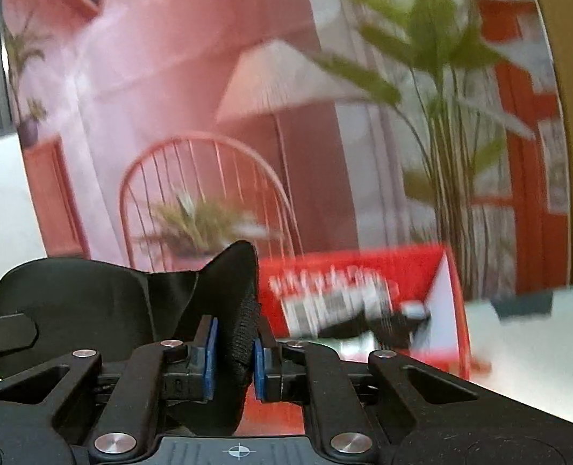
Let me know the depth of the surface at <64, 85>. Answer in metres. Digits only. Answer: 0.889
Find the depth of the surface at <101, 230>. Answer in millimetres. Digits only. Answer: 975
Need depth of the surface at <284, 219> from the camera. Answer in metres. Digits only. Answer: 0.808
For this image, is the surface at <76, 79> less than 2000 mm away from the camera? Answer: yes
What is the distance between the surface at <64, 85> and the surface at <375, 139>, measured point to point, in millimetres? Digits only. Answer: 792
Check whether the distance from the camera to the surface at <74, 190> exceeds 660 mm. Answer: yes
